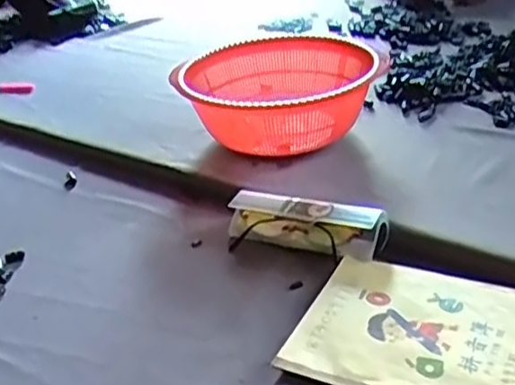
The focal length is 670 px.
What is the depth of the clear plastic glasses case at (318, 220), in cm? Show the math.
Edge pixels: (227, 205), (390, 229)
Physical size ≈ 15.5 cm
Size in pixels = sqrt((390 - 227)^2 + (229 - 205)^2) = 165 px
Distance from the camera = focal length * physical size / size in pixels = 670 * 15.5 / 165 = 62.9 cm
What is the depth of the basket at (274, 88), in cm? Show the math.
Edge pixels: (168, 76), (375, 76)
Physical size ≈ 24.2 cm
Size in pixels = 375 - 168 = 207 px
Distance from the camera = focal length * physical size / size in pixels = 670 * 24.2 / 207 = 78.3 cm
